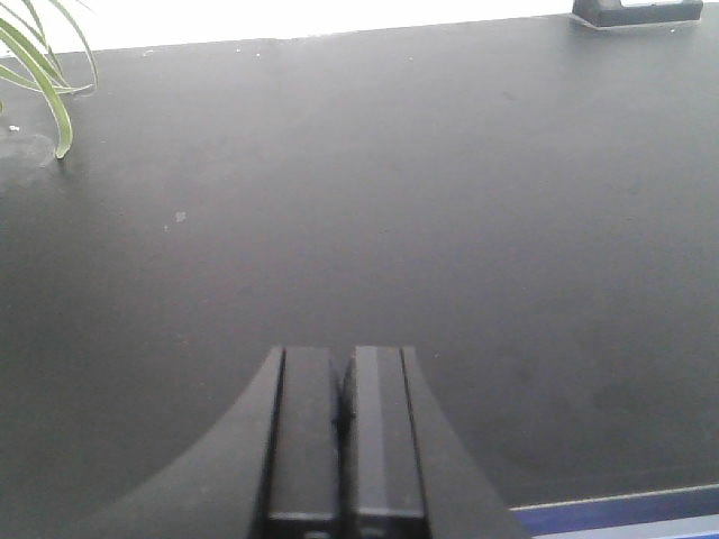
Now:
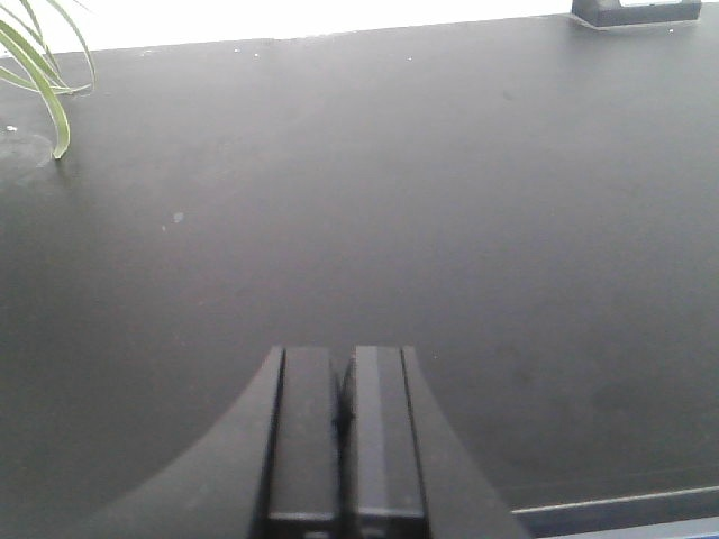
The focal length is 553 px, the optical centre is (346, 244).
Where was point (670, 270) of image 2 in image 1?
[669, 270]
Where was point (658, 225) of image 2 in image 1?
[658, 225]
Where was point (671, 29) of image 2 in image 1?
[672, 29]
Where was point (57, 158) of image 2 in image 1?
[60, 158]
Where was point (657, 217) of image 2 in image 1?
[657, 217]
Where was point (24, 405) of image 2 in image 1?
[28, 404]
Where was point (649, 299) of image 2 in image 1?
[649, 299]
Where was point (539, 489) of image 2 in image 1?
[539, 487]
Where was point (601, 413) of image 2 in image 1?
[600, 412]
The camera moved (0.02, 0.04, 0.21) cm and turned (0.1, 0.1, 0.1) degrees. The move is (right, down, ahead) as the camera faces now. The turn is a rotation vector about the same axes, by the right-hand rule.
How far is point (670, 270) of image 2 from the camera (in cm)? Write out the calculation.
In image 1: (669, 270)
Lens distortion: small
Corrected for the turn = (669, 270) rotated by (-0.1, -0.1, -0.1) degrees = (668, 270)
Disparity in x = 668 - 670 = -2 px, too small to triangulate
Depth by eye ≈ 34.9 cm
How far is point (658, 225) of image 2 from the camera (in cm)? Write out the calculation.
In image 1: (658, 225)
Lens distortion: small
Corrected for the turn = (658, 225) rotated by (-0.1, -0.1, -0.1) degrees = (657, 225)
Disparity in x = 657 - 658 = -1 px, too small to triangulate
Depth by eye ≈ 39.0 cm
